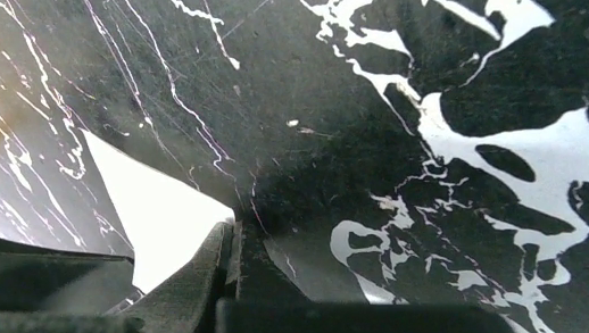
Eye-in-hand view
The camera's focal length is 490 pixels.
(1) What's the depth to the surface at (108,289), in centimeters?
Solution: Close to 22.0 cm.
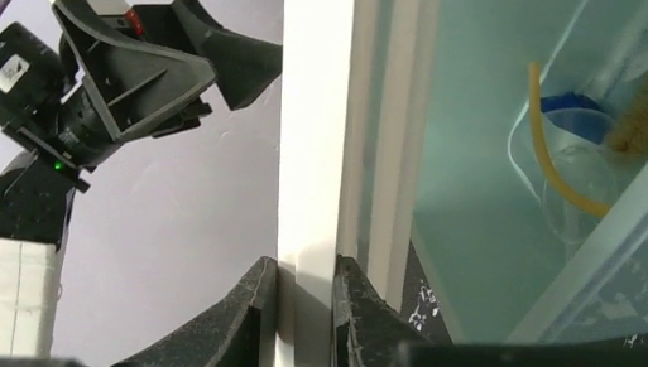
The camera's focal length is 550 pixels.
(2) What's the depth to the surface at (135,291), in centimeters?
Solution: Close to 86.0 cm.
